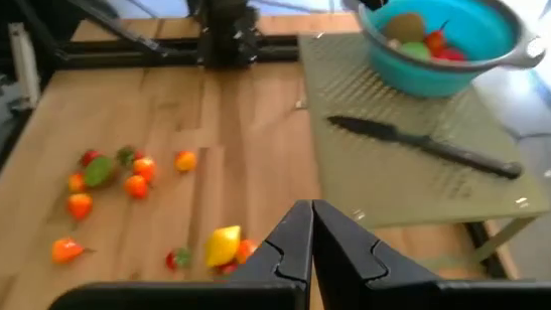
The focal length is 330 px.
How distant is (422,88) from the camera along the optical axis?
1.275 feet

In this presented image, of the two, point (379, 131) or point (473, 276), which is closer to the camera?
point (379, 131)

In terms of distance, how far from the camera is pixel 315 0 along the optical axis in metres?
2.50

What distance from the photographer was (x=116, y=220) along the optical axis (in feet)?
1.58

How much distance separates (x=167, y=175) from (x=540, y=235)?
5.119 feet

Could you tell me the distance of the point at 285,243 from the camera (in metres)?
0.07

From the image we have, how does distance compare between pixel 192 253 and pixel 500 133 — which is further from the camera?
pixel 192 253

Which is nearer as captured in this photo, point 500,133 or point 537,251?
point 500,133

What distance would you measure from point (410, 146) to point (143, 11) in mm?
751

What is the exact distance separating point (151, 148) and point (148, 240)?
16.7 cm

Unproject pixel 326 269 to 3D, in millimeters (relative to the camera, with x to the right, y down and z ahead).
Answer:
(13, 29, 82)

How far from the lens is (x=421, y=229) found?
47.0 centimetres

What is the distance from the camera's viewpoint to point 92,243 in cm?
46.3

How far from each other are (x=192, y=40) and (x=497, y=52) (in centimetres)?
58.1

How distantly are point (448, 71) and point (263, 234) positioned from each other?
313 millimetres

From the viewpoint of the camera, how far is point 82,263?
1.462 feet

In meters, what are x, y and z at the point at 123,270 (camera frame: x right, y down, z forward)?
(-0.204, 0.155, 0.440)

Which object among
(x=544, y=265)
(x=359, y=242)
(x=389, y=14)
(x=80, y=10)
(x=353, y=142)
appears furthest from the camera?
(x=544, y=265)

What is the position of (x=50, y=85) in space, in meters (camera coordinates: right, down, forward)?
(-0.451, -0.141, 0.660)

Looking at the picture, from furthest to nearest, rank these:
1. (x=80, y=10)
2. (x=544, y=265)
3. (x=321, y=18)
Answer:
1. (x=544, y=265)
2. (x=321, y=18)
3. (x=80, y=10)

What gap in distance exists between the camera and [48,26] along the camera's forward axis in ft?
2.12

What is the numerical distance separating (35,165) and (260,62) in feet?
1.48

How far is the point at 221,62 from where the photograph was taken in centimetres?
68.6
